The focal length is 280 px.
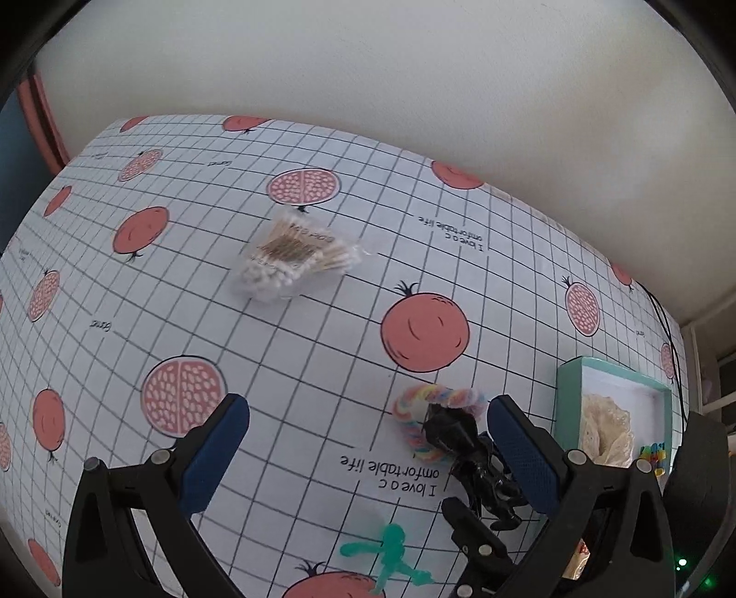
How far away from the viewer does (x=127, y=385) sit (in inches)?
5.95

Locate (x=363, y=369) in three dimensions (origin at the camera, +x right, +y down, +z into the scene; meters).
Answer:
(-0.002, 0.034, 0.187)

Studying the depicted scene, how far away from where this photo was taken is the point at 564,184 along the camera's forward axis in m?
0.29

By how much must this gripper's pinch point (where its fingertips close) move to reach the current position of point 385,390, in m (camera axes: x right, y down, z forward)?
(0.013, 0.013, 0.053)

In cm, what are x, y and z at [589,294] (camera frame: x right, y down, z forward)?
(26.0, -2.7, 25.5)

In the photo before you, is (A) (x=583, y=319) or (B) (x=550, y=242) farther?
(B) (x=550, y=242)

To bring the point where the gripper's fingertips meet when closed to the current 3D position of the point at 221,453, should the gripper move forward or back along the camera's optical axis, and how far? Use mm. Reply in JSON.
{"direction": "back", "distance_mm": 53}

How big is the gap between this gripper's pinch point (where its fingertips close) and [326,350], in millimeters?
65

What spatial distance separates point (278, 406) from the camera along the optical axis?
16.8cm

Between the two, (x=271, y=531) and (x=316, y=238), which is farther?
(x=316, y=238)

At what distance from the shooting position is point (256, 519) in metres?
0.14

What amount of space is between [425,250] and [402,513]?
205 mm

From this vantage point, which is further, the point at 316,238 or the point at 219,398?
the point at 316,238

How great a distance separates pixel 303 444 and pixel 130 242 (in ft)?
0.81

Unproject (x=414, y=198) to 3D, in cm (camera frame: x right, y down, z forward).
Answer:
(4.8, -11.9, 26.3)

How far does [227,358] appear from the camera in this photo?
0.574 feet

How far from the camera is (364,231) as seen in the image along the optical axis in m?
0.23

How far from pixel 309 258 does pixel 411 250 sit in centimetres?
9.6

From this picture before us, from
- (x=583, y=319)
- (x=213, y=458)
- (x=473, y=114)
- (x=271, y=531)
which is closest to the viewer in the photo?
(x=213, y=458)

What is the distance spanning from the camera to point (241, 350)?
17.9 cm

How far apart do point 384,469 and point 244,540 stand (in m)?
0.11

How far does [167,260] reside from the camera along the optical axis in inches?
7.73

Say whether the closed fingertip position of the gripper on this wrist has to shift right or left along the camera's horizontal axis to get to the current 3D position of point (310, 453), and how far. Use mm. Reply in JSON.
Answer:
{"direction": "left", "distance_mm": 34}

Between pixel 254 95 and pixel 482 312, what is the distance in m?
0.45

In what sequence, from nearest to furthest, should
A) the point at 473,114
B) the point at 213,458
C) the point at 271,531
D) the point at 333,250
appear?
the point at 213,458 < the point at 271,531 < the point at 333,250 < the point at 473,114

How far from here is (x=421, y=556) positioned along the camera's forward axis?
5.41 inches

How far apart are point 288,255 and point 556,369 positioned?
0.24m
